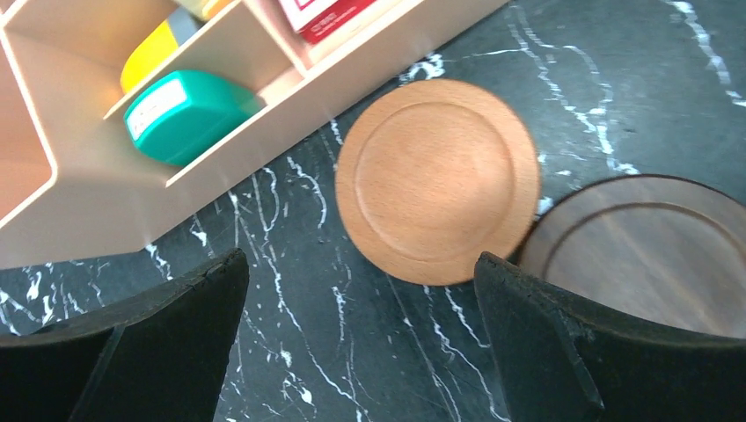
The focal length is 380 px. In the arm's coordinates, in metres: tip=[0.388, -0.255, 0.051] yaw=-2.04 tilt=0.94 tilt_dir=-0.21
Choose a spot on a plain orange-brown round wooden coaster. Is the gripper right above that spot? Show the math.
Plain orange-brown round wooden coaster: pixel (439, 176)
Going straight down, the gripper lands at: (379, 254)
Error right in the picture ≈ 0.027 m
Error up in the picture ≈ 0.035 m
Picture right, in the arm's axes = (cos(yaw), sin(yaw)) = (cos(-2.04), sin(-2.04)) = (-0.452, -0.892)
Picture up, in the arm's axes = (-sin(yaw), cos(yaw)) = (0.892, -0.452)
Move = error right × picture right + error up × picture up = 0.027 × (-0.452, -0.892) + 0.035 × (0.892, -0.452) = (0.019, -0.040) m
Target = tip + move = (0.388, -0.255) + (0.019, -0.040) = (0.407, -0.295) m
Distance to move = √(0.019² + (-0.040)²) = 0.044 m
Lined up (within 0.02 m)? 0.044 ≥ 0.02, so no
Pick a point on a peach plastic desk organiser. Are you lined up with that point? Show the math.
Peach plastic desk organiser: pixel (86, 192)
Going straight down, the gripper lands at: (379, 254)
Error right in the picture ≈ -0.097 m
Error up in the picture ≈ 0.025 m
Picture right, in the arm's axes = (cos(yaw), sin(yaw)) = (cos(-2.04), sin(-2.04)) = (-0.452, -0.892)
Picture up, in the arm's axes = (-sin(yaw), cos(yaw)) = (0.892, -0.452)
Move = error right × picture right + error up × picture up = -0.097 × (-0.452, -0.892) + 0.025 × (0.892, -0.452) = (0.066, 0.075) m
Target = tip + move = (0.388, -0.255) + (0.066, 0.075) = (0.454, -0.180) m
Distance to move = √(0.066² + 0.075²) = 0.100 m
Lined up (within 0.02 m)? 0.100 ≥ 0.02, so no
